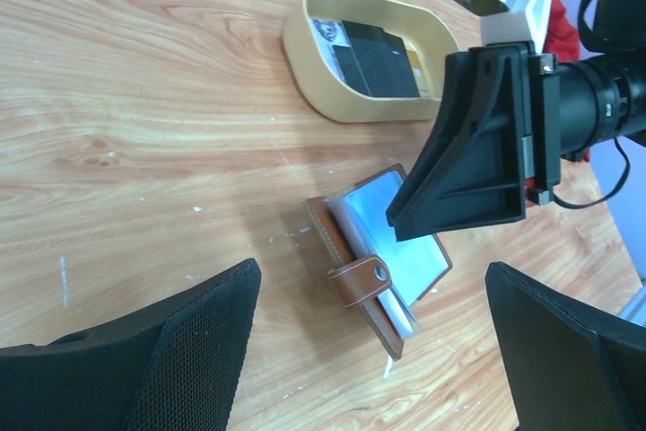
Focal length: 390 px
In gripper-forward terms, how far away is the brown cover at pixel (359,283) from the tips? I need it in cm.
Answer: 2.5cm.
